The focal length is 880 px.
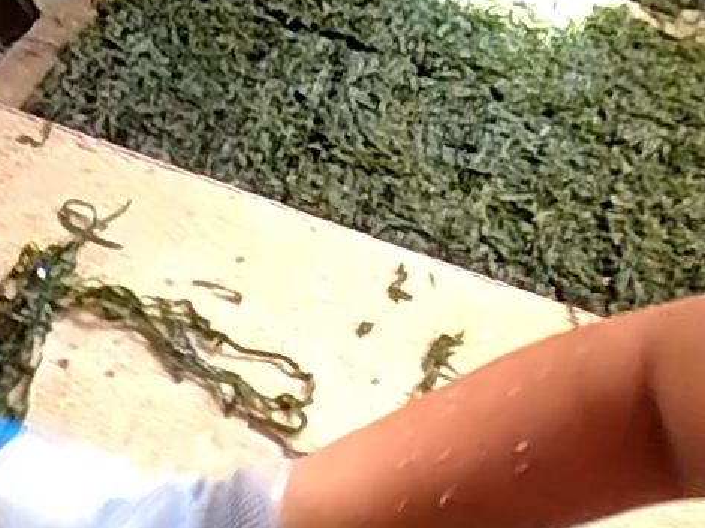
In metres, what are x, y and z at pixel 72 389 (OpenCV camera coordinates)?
(-0.143, 0.064, 0.474)

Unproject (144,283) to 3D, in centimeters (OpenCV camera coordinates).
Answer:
(-11.9, 1.0, 52.4)

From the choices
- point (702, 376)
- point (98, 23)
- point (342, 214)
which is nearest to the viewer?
point (702, 376)

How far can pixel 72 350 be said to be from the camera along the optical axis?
0.487m

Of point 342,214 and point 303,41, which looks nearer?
point 342,214

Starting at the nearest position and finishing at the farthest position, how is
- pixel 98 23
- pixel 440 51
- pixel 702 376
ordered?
pixel 702 376, pixel 98 23, pixel 440 51

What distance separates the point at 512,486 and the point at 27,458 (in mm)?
187

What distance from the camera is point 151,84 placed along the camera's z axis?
0.642 m

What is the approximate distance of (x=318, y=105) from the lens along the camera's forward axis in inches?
26.57

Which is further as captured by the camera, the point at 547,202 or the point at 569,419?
the point at 547,202

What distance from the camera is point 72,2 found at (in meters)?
0.697

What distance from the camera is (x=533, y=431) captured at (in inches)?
13.85

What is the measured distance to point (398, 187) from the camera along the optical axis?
634mm

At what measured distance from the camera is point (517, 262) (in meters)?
0.624

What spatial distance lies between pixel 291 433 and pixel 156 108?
0.267m

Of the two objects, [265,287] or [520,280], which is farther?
[520,280]

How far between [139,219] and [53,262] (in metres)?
0.066

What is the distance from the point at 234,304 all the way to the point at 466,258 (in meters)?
0.174

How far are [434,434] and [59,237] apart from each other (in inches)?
10.92

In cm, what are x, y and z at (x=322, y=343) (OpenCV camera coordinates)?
(-1.7, 4.6, 52.8)

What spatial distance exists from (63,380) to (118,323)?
43 mm

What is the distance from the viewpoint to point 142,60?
2.140 feet

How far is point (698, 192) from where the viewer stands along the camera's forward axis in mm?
724
